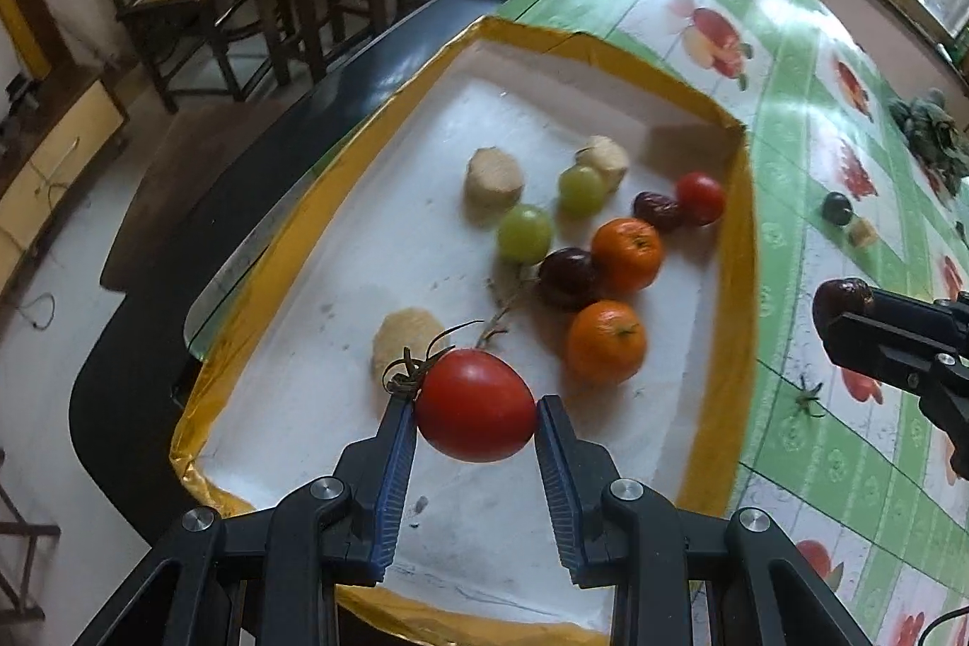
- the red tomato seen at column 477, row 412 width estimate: 1.3 inches
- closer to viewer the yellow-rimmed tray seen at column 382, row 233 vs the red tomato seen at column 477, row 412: The red tomato
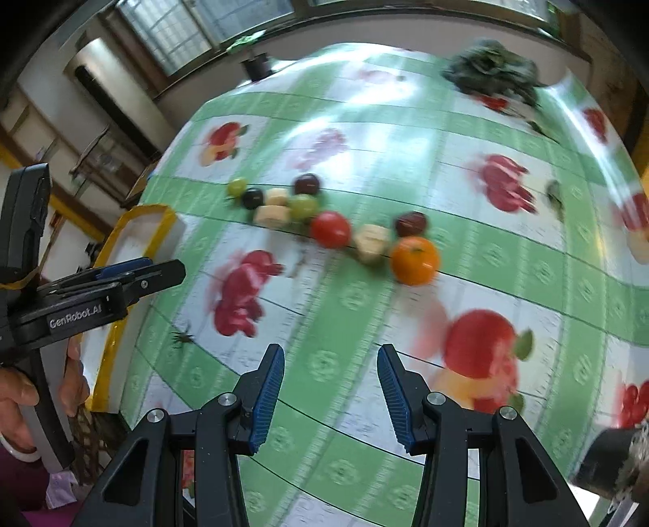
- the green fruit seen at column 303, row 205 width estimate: 1.1 inches
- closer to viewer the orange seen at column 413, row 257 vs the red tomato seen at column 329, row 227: The orange
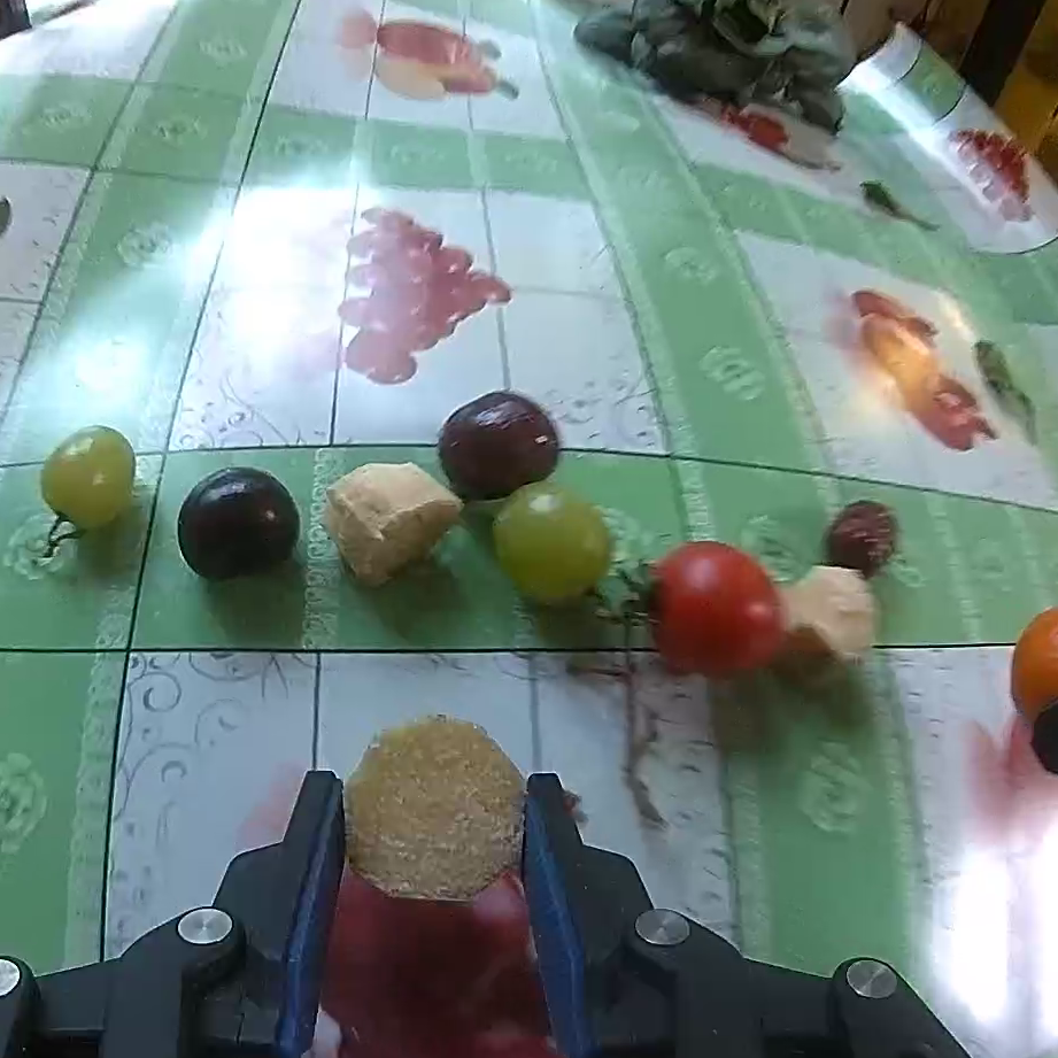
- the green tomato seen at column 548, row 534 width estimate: 1.1 inches
